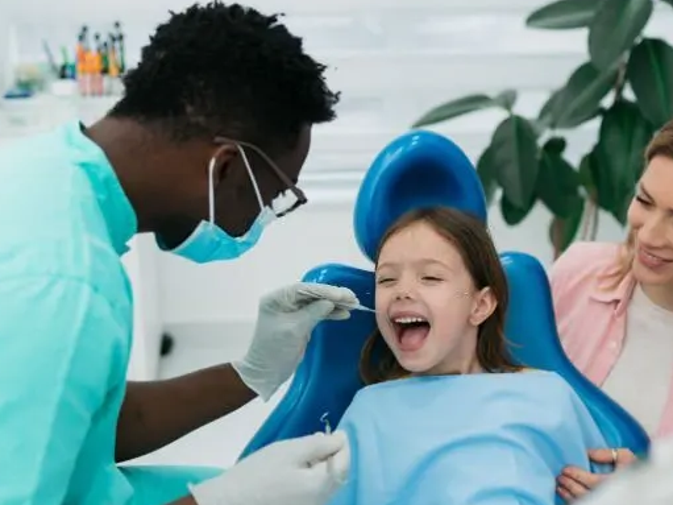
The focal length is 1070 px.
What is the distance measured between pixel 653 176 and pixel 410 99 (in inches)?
76.2

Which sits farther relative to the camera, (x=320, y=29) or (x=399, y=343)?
(x=320, y=29)

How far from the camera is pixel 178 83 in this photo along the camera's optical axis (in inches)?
48.5

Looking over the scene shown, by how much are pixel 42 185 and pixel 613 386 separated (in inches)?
37.4

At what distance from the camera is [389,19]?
11.2ft

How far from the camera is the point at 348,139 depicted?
11.4 feet

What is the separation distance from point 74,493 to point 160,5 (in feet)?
7.62

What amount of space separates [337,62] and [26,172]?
87.8 inches

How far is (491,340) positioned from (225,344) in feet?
6.92

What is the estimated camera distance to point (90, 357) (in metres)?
1.08

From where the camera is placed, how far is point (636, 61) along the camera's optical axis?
9.11 ft

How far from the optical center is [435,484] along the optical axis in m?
1.39

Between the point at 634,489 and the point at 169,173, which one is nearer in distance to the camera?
the point at 634,489

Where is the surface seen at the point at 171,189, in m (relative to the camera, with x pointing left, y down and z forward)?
(0.19, -0.07, 1.26)

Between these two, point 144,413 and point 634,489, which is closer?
point 634,489

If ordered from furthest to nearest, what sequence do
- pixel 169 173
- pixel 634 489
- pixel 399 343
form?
pixel 399 343, pixel 169 173, pixel 634 489

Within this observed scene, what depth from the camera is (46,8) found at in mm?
3333

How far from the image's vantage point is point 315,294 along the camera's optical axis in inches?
58.7

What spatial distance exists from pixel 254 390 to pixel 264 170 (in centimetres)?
46

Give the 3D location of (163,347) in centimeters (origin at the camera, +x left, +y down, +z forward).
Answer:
(56, 31, 353)

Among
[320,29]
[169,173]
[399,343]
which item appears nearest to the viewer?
[169,173]

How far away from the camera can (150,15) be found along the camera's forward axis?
3.32m

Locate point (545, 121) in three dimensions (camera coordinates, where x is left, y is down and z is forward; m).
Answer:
(-0.57, -0.35, 2.91)
